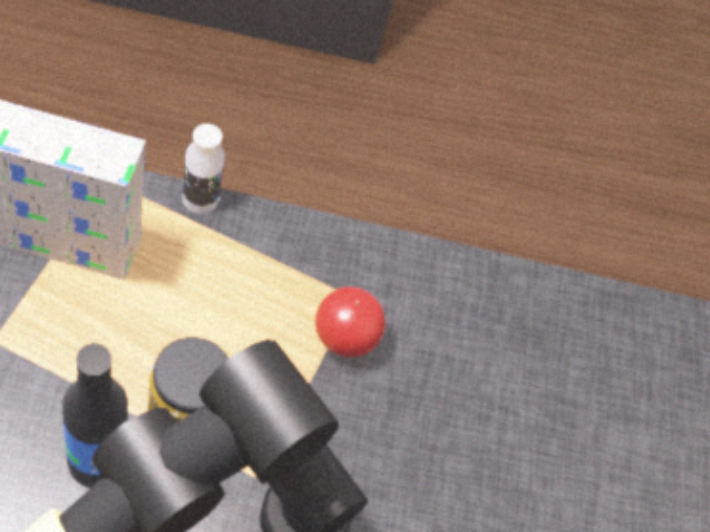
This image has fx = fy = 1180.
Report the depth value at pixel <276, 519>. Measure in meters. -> Maybe 1.13 m.
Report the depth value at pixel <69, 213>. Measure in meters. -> Maybe 1.18 m.
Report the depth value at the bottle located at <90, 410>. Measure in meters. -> Maybe 1.01 m.
